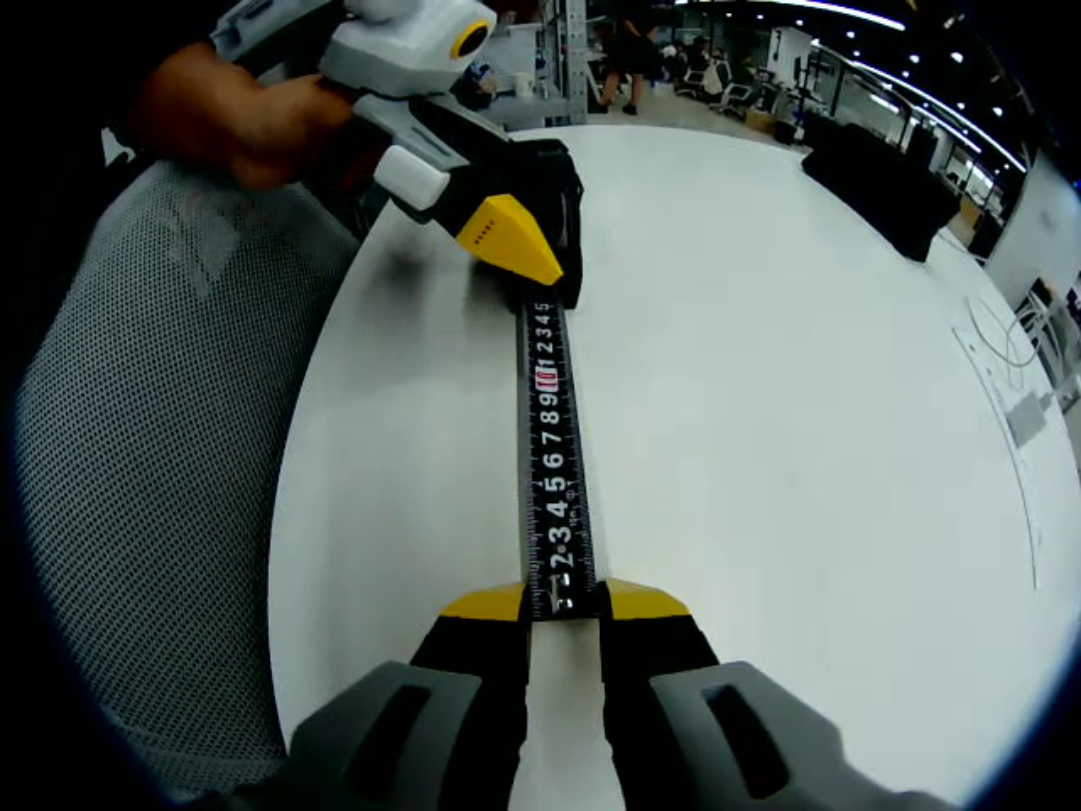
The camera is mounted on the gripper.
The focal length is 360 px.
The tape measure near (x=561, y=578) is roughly 2cm across.
